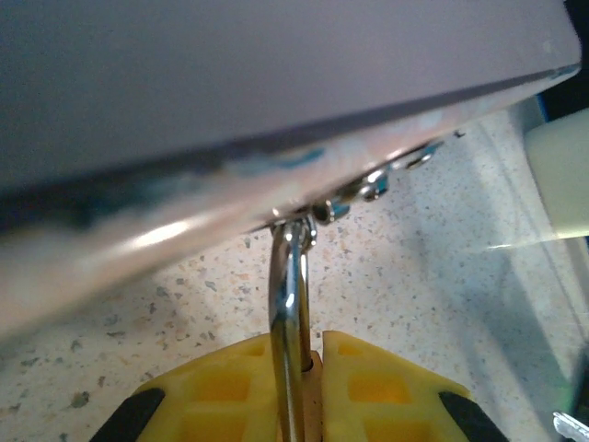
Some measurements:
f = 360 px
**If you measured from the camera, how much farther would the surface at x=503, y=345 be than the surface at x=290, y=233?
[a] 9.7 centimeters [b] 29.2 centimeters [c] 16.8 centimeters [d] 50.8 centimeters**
[c]

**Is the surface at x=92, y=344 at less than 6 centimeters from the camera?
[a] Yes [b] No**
[b]

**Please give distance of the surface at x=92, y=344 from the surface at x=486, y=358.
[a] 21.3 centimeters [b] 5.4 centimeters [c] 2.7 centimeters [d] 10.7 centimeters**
[a]

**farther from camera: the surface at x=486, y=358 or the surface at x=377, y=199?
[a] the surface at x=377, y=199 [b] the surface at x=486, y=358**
[b]

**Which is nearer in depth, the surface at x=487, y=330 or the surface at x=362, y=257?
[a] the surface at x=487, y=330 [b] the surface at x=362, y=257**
[b]

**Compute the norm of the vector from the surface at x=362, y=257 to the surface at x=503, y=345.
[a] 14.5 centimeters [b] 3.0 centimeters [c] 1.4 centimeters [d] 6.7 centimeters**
[a]

